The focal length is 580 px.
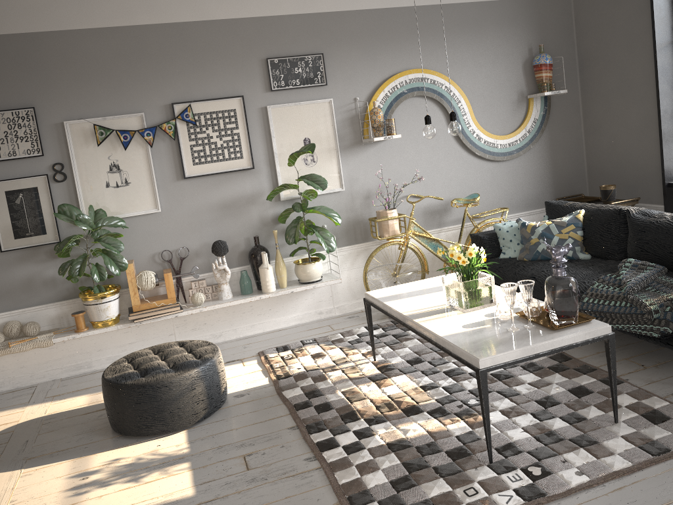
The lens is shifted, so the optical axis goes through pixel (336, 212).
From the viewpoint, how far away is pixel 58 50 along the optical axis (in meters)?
4.37

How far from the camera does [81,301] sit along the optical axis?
4.54m

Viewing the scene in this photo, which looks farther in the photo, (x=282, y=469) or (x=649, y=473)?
(x=282, y=469)

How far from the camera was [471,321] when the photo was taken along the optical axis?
9.96ft

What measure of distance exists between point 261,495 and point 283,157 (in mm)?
2890

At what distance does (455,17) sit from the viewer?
5336 millimetres

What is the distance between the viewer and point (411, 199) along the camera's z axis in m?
5.34

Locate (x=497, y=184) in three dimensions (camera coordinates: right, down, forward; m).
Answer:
(1.55, -0.27, 5.60)

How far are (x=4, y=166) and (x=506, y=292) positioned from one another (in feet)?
12.1

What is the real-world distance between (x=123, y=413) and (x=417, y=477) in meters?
1.74

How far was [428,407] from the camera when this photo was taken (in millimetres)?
3196

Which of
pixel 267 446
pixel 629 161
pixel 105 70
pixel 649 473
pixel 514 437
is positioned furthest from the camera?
pixel 629 161

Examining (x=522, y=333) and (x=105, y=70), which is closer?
(x=522, y=333)

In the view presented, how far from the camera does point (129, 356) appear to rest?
375 centimetres

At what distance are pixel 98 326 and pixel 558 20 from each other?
4974mm

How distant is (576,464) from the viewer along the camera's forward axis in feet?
8.21

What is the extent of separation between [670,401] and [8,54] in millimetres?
4794

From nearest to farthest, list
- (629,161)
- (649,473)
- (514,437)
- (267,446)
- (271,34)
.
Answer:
(649,473) → (514,437) → (267,446) → (271,34) → (629,161)

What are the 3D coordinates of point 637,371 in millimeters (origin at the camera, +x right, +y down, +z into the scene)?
(1729, 908, 3335)

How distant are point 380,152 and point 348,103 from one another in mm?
529

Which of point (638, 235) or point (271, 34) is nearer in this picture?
point (638, 235)

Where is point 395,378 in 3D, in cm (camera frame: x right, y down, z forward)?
(37, 103, 363)

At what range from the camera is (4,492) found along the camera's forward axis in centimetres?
295
